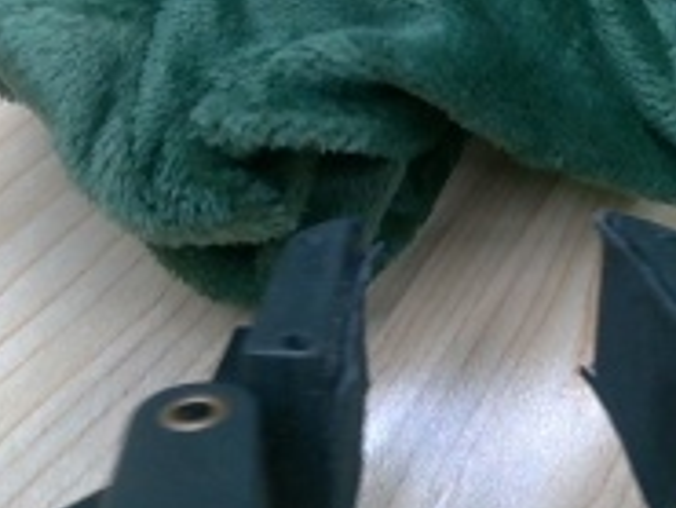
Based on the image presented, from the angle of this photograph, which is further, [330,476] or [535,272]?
[535,272]

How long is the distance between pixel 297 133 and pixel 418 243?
0.06 meters

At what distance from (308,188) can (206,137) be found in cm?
1.9

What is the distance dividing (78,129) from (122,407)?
55mm

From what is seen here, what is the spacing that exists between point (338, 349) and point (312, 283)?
0.036 ft

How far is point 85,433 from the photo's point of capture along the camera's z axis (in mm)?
147

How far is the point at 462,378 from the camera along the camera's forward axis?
0.481ft

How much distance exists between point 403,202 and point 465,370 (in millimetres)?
34

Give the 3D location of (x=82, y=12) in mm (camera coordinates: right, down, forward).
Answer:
(-39, -37, 123)

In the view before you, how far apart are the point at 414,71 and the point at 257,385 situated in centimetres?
5.4

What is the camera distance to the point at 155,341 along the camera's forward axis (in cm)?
15.5

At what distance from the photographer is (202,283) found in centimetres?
14.5

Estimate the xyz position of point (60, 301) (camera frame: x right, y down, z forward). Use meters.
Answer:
(-0.054, 0.009, 0.161)

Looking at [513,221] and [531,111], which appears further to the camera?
[513,221]

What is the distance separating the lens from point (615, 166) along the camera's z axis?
0.12 m

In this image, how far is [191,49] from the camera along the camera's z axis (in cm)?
12.5

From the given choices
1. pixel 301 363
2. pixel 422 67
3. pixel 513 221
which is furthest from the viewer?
pixel 513 221

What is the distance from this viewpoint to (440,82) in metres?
0.11

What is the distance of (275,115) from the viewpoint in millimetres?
109

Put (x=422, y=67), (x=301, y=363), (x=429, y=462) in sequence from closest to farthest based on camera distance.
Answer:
(x=301, y=363)
(x=422, y=67)
(x=429, y=462)

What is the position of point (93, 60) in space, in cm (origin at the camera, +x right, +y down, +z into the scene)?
(-3.6, -2.9, 12.2)

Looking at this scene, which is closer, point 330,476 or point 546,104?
point 330,476

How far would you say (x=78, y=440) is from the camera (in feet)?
0.48
